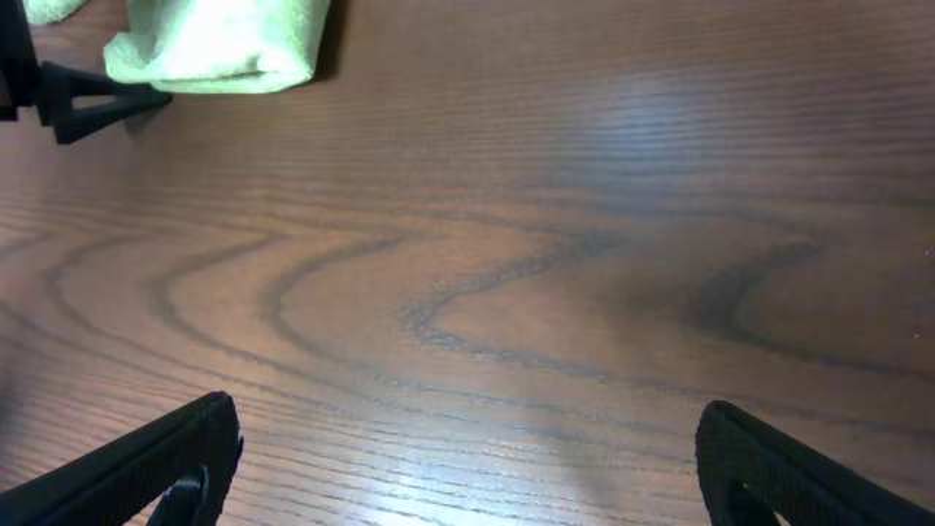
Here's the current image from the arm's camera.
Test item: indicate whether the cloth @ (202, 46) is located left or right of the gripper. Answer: Should be left.
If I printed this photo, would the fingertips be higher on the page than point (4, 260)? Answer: No.
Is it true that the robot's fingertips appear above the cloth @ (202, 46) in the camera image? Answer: No.
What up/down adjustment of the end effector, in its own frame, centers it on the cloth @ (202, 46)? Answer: You'd move 7.2 centimeters up.
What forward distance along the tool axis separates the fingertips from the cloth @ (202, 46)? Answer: Still 24.3 centimeters.
